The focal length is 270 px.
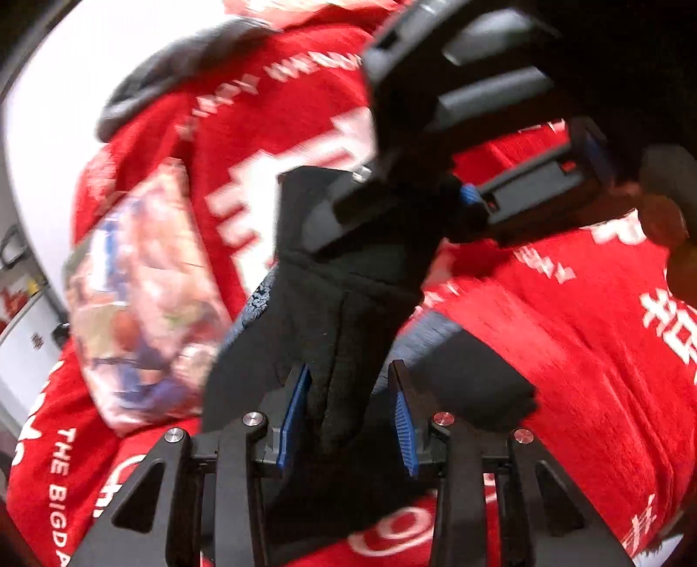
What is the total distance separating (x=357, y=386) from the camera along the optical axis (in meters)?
0.113

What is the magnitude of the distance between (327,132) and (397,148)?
0.369m

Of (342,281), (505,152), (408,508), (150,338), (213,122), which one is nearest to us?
(342,281)

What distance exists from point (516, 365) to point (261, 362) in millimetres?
261

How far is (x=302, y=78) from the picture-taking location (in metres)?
0.328

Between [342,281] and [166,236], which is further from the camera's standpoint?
[166,236]

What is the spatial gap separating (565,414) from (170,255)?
0.491m

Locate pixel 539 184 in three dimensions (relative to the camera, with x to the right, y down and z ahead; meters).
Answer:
(0.075, -0.045, 0.080)

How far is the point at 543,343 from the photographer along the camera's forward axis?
0.265m

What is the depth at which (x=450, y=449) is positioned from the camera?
62mm

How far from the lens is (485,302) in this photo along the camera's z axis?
358 millimetres

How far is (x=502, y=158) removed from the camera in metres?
0.375

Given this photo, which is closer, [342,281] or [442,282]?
[342,281]

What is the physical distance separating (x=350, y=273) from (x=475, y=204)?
0.057 metres

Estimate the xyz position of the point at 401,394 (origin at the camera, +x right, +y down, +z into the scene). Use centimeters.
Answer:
(1.9, 3.6, 9.4)

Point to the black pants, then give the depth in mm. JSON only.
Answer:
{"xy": [348, 305], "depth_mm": 111}

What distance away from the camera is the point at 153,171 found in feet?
1.064

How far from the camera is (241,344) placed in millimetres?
147

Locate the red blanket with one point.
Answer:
(587,349)
